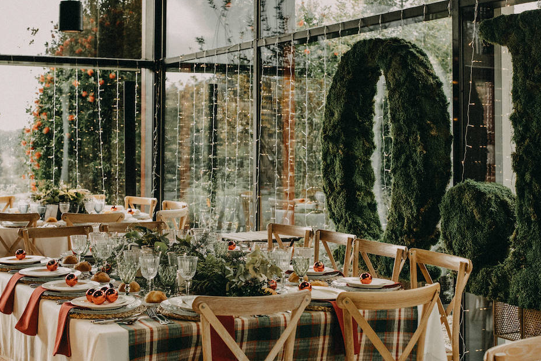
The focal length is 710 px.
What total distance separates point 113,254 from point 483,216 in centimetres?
222

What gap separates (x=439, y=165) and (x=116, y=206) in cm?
377

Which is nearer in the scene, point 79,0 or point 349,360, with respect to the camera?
point 349,360

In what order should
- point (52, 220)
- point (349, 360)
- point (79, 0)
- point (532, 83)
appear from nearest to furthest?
point (349, 360), point (532, 83), point (52, 220), point (79, 0)

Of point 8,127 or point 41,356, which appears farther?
point 8,127

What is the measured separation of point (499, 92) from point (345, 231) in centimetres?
149

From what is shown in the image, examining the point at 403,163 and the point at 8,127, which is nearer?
the point at 403,163

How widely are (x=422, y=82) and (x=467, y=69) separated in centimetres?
30

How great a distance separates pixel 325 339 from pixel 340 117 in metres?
2.63

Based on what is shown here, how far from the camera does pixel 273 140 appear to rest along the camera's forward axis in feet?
22.1

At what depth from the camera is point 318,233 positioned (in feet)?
15.5

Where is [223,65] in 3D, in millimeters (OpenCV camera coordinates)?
(-495, -1211, 7549)

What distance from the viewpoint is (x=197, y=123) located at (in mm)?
7957

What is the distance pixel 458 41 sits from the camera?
15.4 feet

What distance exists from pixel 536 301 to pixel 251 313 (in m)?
2.19

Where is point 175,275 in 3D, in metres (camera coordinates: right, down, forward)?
(-0.43, 0.43, 3.18)

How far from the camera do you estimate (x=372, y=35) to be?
551 centimetres

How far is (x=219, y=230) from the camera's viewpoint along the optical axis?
7508mm

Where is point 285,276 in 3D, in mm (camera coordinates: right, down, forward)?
(73, 477, 3504)

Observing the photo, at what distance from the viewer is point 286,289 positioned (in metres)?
3.28

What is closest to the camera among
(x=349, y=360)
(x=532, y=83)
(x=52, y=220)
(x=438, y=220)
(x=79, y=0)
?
(x=349, y=360)

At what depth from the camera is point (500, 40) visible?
4271mm

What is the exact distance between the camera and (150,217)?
713 centimetres
